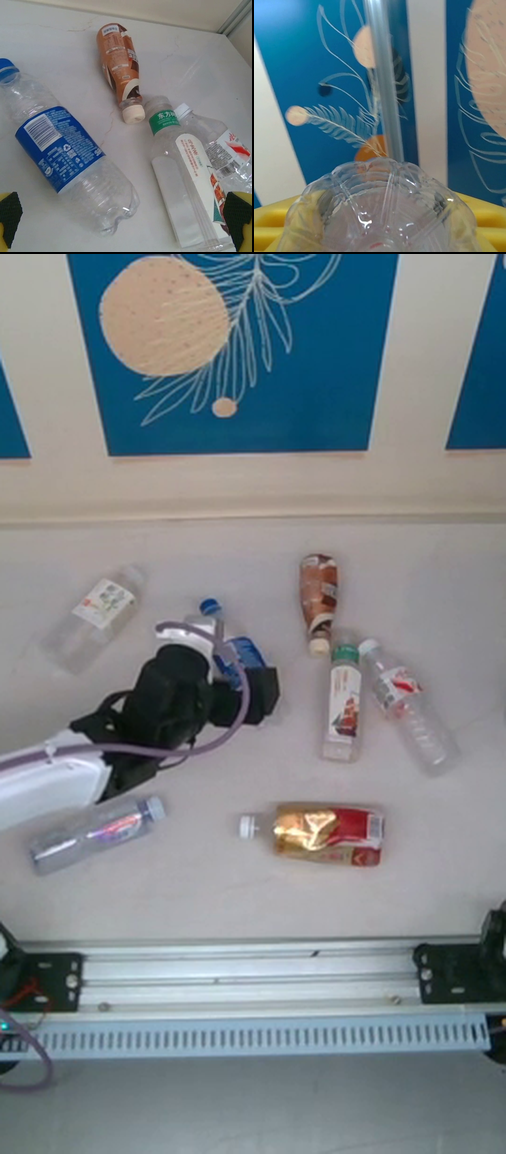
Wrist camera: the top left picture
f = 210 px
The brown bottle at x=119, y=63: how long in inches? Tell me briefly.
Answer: Roughly 6 in.
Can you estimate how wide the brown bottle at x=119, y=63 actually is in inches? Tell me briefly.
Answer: 2 in wide.
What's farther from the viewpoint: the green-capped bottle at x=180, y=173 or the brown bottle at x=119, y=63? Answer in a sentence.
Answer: The brown bottle lies farther out.
